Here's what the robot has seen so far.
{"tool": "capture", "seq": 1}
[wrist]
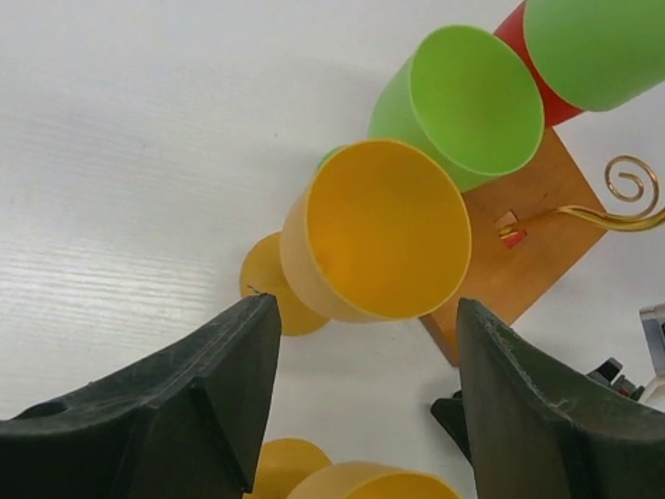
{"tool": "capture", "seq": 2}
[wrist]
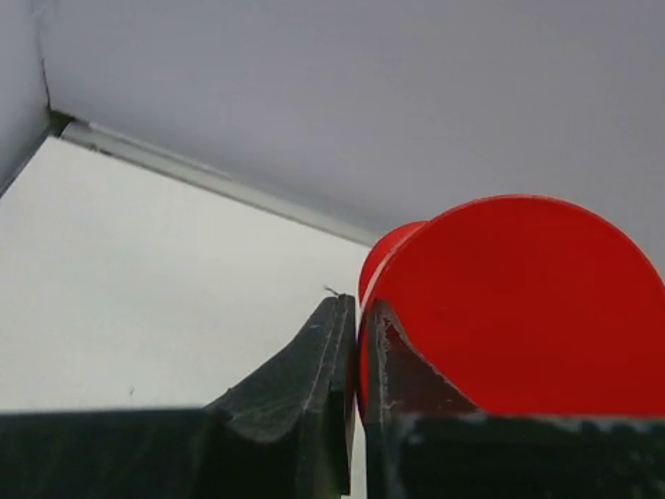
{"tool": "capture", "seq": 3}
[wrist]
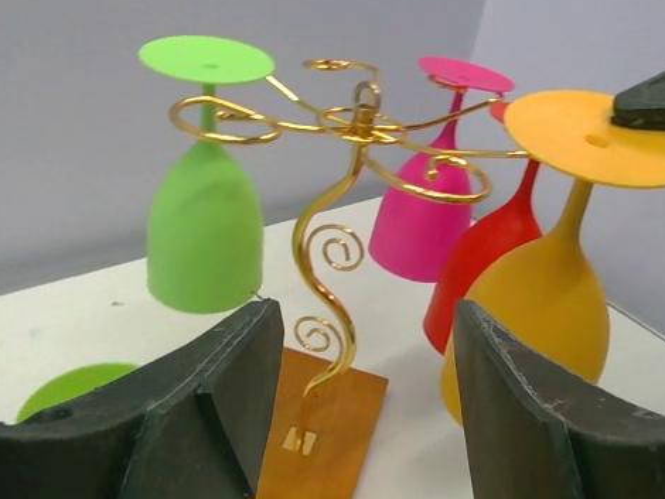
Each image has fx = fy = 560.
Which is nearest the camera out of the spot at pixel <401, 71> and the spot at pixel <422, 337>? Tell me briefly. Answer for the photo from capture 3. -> The spot at pixel <422, 337> is closer to the camera.
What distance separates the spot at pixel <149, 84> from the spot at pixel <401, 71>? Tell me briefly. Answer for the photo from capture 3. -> Around 0.400 metres.
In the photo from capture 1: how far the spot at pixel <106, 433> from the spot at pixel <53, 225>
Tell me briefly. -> I get 0.335 metres.
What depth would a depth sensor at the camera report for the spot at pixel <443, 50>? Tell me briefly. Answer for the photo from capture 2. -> 0.487 metres from the camera.
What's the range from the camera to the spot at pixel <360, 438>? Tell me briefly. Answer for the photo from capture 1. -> 0.395 metres or so.
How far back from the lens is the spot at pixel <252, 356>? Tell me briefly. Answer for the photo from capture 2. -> Approximately 0.575 metres.
